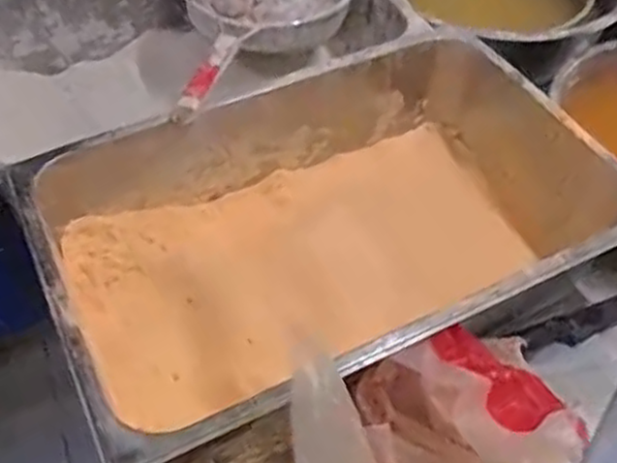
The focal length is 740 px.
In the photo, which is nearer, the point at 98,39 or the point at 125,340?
the point at 125,340

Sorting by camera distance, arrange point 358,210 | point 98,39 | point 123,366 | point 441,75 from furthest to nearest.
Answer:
1. point 98,39
2. point 441,75
3. point 358,210
4. point 123,366

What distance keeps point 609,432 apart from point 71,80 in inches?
33.10

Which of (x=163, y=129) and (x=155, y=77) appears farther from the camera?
(x=155, y=77)

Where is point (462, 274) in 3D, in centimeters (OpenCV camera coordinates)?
(15.4, 4.1, 75.4)

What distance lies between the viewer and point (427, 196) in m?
0.761

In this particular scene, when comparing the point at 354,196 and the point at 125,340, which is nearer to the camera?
the point at 125,340

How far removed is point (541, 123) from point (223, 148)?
340mm

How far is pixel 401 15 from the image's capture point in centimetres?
87.9

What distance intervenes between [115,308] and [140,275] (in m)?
0.043

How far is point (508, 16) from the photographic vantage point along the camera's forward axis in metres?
1.191

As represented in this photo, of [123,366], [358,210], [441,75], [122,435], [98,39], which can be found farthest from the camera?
[98,39]

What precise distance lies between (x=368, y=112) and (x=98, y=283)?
1.167ft

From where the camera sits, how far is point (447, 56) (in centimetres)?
84.2

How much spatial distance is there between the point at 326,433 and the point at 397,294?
0.296m

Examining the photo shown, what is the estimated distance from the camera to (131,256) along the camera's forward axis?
75.6 cm

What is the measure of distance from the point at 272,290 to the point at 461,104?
353 millimetres

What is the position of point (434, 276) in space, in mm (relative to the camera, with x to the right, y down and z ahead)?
(124, 43, 745)

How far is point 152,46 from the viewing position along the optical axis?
0.996 meters

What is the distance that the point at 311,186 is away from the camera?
85.0 centimetres

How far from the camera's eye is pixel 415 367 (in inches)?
23.28

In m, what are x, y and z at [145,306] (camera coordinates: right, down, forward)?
(-0.159, 0.072, 0.736)

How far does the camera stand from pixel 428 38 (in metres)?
0.815
